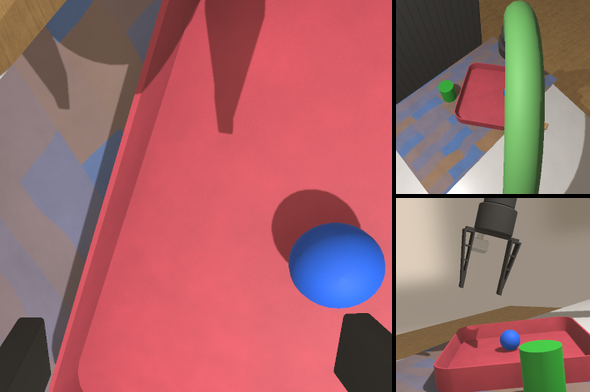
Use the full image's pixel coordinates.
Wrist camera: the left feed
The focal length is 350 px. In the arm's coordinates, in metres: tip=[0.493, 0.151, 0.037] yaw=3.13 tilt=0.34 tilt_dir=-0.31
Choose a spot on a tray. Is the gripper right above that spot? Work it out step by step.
Tray: pixel (225, 219)
Where the gripper would land: (237, 234)
Error right in the image ≈ -0.007 m
Error up in the image ≈ 0.009 m
Image right, in the arm's axes = (cos(yaw), sin(yaw)) = (cos(3.13), sin(3.13)) = (-1.000, 0.012)
Image up, in the arm's axes = (-sin(yaw), cos(yaw)) = (-0.012, -1.000)
Move = error right × image right + error up × image up = -0.007 × (-1.000, 0.012) + 0.009 × (-0.012, -1.000) = (0.007, -0.009) m
Goal = tip + move = (0.493, 0.151) + (0.007, -0.009) = (0.500, 0.142) m
Distance to move = √(0.007² + (-0.009)²) = 0.011 m
Lined up (within 0.02 m)? 0.011 < 0.02, so yes
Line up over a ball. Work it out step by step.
Ball: pixel (337, 265)
Where the gripper would land: (237, 234)
Error right in the image ≈ 0.047 m
Error up in the image ≈ -0.002 m
Image right, in the arm's axes = (cos(yaw), sin(yaw)) = (cos(3.13), sin(3.13)) = (-1.000, 0.012)
Image up, in the arm's axes = (-sin(yaw), cos(yaw)) = (-0.012, -1.000)
Move = error right × image right + error up × image up = 0.047 × (-1.000, 0.012) + (-0.002) × (-0.012, -1.000) = (-0.047, 0.003) m
Goal = tip + move = (0.493, 0.151) + (-0.047, 0.003) = (0.446, 0.154) m
Distance to move = √((-0.047)² + 0.003²) = 0.047 m
Lined up before moving (within 0.02 m)? 0.047 ≥ 0.02, so no
